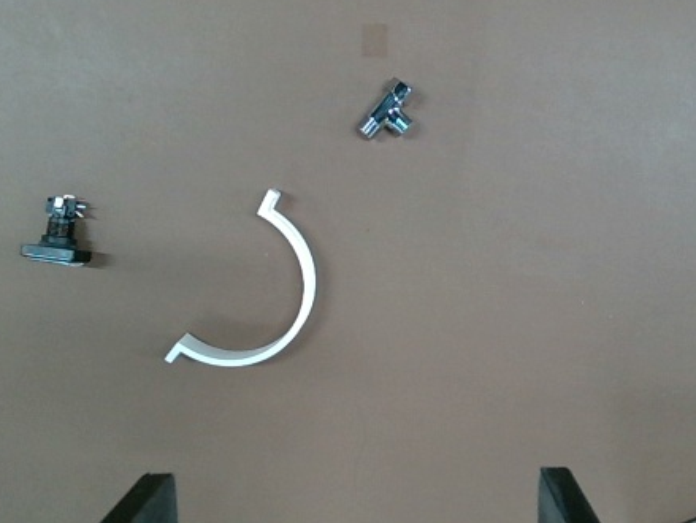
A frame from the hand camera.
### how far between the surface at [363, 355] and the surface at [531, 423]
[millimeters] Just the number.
181

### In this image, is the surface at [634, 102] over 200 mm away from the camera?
yes

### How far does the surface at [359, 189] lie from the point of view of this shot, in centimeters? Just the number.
58.3

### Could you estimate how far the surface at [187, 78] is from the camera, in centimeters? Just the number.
58.4

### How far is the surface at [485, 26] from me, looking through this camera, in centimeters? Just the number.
54.8

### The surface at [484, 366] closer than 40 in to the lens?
yes

